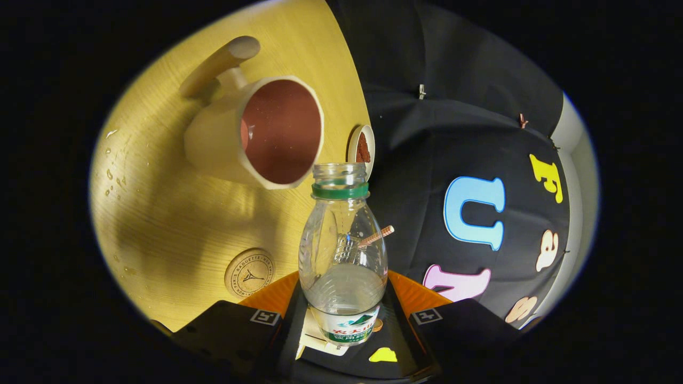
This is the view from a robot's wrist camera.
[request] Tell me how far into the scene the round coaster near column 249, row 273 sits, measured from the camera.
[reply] Somewhere near 20.9 cm.
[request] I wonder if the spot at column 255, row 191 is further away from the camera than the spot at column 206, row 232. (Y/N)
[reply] Y
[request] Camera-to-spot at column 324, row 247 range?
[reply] I'd estimate 9.9 cm.
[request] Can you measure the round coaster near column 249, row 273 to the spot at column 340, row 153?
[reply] Straight line: 42.8 cm.
